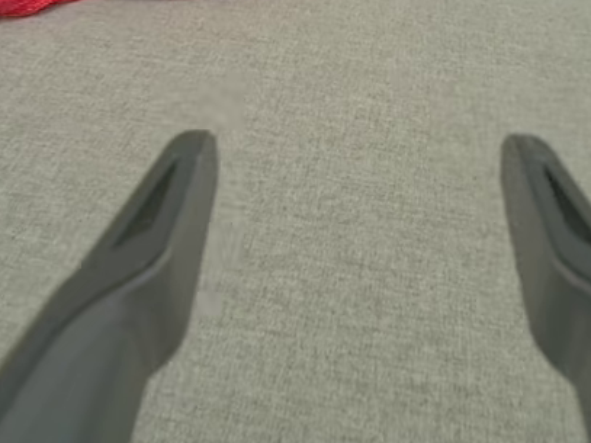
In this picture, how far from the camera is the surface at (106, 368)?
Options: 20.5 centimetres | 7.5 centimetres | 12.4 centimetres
7.5 centimetres
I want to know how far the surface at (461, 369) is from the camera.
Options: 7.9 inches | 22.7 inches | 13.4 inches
7.9 inches
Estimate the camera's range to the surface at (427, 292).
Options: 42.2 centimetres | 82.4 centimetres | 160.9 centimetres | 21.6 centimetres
21.6 centimetres
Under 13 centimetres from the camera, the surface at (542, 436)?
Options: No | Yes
No
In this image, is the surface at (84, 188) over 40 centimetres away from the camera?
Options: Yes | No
No
